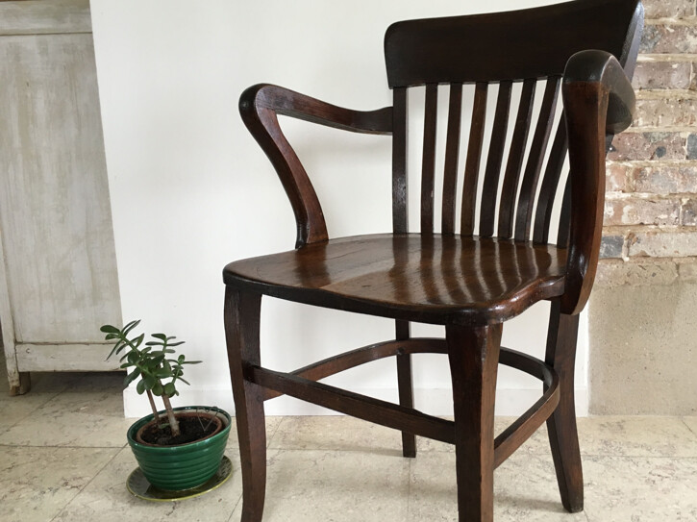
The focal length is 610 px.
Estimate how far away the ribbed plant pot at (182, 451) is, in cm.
115.9
